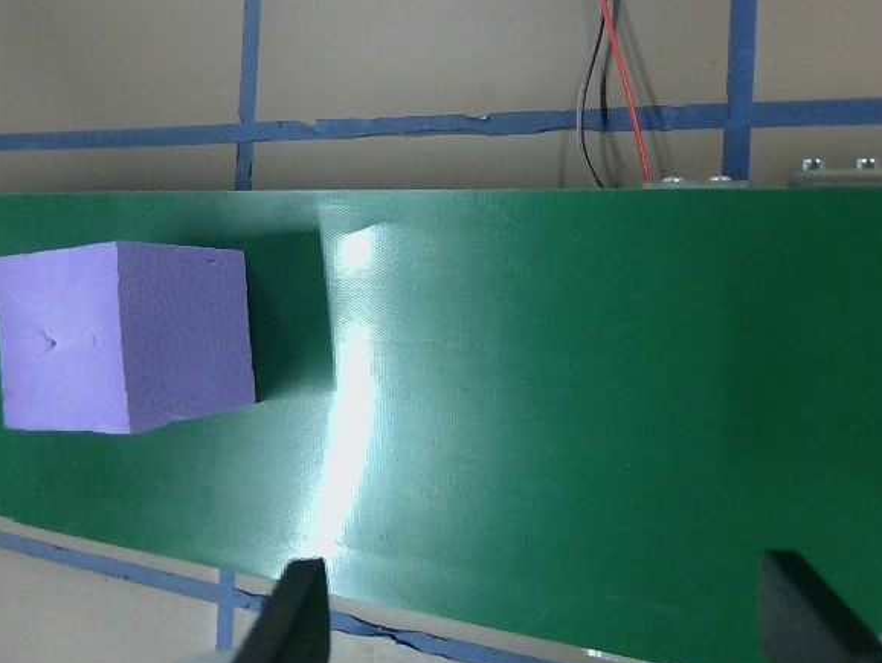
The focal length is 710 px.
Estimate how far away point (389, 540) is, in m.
0.257
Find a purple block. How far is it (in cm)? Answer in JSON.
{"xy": [125, 336], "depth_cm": 23.5}
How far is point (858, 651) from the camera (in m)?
0.109
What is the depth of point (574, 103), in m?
0.304
